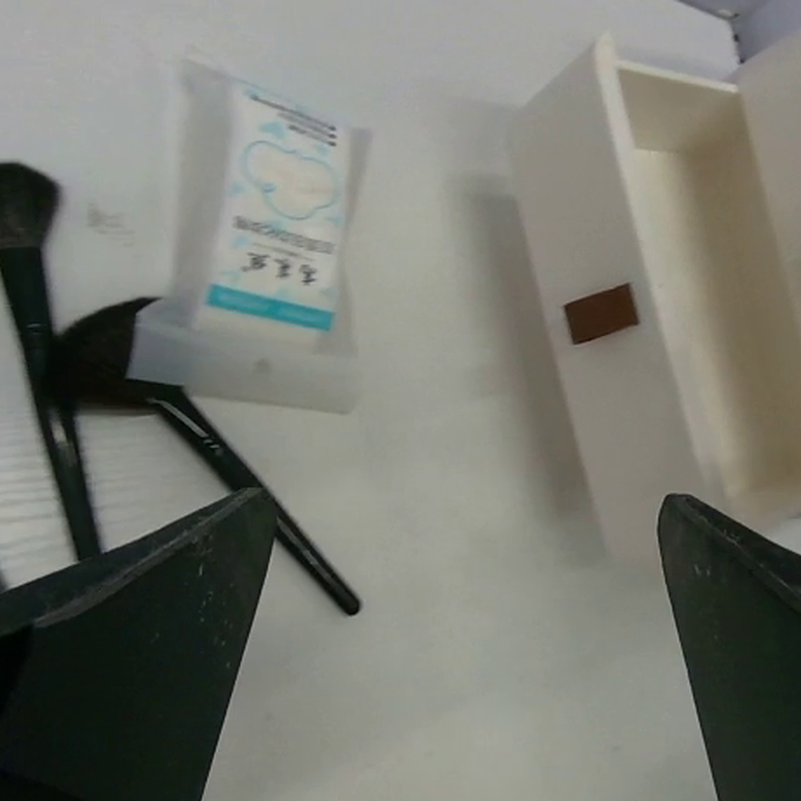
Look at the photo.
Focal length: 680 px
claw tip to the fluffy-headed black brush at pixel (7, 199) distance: 26.6cm
